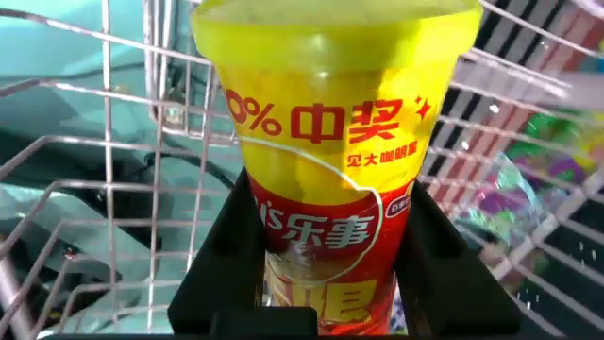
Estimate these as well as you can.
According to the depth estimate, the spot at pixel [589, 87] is 23.7 cm from the camera.
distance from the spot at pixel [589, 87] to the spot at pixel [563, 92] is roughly 1.5 cm
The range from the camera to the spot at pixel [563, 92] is 24.4 cm.
